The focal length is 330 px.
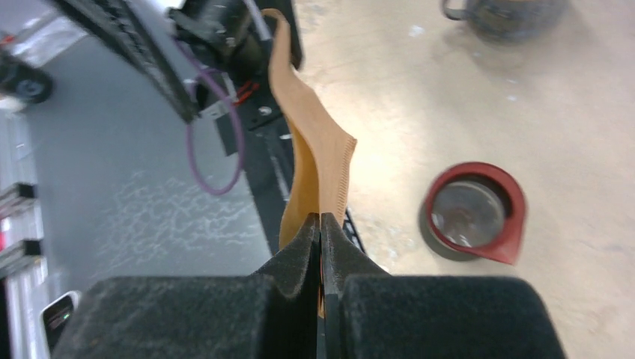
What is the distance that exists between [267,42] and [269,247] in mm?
308

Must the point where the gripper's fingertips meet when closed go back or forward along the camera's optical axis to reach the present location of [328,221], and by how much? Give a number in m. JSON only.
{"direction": "back", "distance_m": 0.023}

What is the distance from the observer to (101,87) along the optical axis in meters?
0.579

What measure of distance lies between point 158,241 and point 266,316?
1.671 feet

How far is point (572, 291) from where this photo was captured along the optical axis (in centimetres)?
32.4

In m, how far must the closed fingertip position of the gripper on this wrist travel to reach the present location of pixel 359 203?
0.261

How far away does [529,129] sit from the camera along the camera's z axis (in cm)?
36.4

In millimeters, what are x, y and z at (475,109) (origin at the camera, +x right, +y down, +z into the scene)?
(182, -90, 386)

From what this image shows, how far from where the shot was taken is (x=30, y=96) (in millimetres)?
592

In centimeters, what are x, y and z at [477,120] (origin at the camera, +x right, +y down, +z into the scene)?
(18.2, -7.6, 38.3)

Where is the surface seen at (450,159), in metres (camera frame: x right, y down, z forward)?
(0.150, -0.030, 0.384)

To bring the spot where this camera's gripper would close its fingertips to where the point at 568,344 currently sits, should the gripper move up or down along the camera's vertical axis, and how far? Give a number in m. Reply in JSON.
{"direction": "down", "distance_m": 0.142}

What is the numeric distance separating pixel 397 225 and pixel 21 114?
747 millimetres

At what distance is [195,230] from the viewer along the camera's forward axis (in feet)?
1.518

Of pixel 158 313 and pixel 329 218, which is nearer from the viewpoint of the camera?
pixel 158 313

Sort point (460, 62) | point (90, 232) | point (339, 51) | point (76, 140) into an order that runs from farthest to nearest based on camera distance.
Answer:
point (76, 140)
point (90, 232)
point (339, 51)
point (460, 62)

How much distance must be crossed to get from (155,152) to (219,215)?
0.164 meters

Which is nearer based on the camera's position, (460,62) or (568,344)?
(568,344)

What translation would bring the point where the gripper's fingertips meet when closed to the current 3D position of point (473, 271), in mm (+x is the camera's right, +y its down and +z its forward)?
(166, 79, 204)

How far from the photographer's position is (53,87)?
24.26 inches

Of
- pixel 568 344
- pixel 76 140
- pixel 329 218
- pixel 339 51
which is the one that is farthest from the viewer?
pixel 76 140

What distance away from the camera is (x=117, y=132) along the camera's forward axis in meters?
0.546

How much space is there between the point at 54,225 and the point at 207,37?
17.69 inches

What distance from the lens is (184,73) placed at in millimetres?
519

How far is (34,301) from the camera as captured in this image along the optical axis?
20.87 inches

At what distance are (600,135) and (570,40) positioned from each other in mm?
118

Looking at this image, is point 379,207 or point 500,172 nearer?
point 500,172
